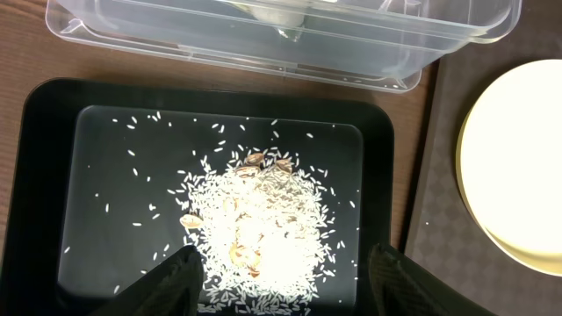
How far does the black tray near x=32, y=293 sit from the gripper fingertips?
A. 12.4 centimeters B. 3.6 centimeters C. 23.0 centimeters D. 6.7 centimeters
C
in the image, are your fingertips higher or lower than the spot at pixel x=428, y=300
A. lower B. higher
B
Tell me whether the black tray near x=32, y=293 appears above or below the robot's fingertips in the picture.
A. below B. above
A
